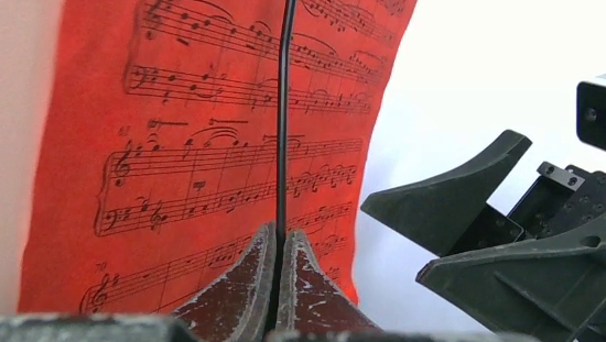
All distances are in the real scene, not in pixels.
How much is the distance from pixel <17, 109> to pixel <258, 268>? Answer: Approximately 2.3 inches
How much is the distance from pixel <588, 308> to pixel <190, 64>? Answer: Approximately 8.4 inches
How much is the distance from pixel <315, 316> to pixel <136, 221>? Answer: Approximately 3.0 inches
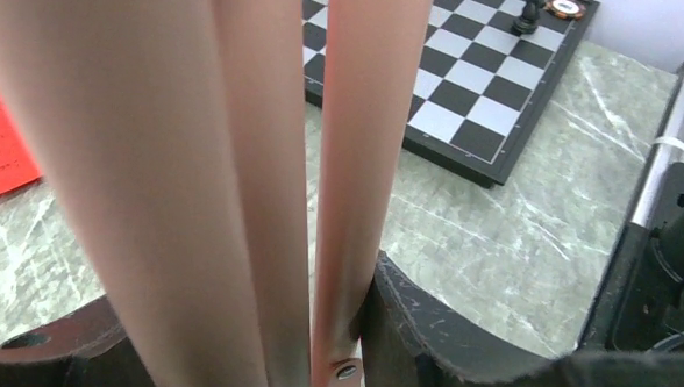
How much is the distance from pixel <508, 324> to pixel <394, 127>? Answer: Approximately 11.0 inches
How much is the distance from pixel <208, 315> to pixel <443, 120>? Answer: Approximately 14.6 inches
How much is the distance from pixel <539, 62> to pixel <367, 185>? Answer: Approximately 17.4 inches
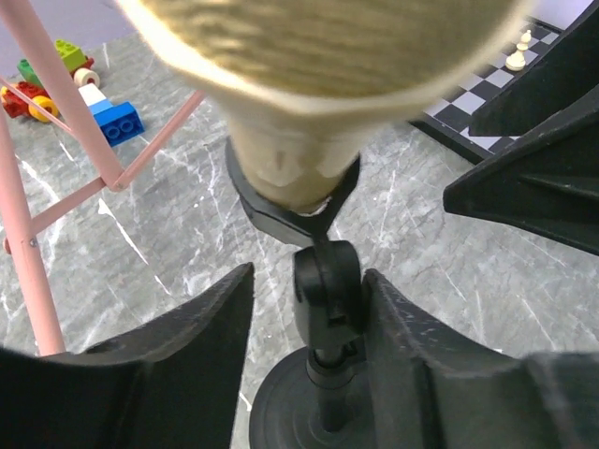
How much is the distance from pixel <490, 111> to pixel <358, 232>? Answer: Approximately 7.7 inches
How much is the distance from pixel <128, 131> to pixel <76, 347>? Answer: Approximately 9.5 inches
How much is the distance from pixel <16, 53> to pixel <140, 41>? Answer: Approximately 6.0 inches
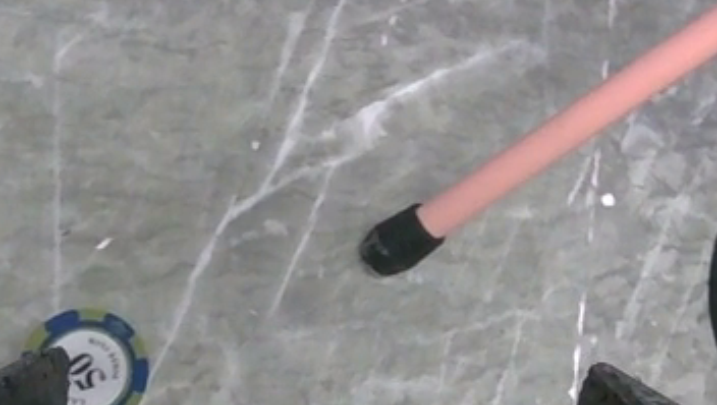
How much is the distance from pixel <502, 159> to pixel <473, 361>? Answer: Approximately 3.6 inches
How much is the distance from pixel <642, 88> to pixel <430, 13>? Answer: Approximately 4.1 inches
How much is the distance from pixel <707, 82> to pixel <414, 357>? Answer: Approximately 8.1 inches
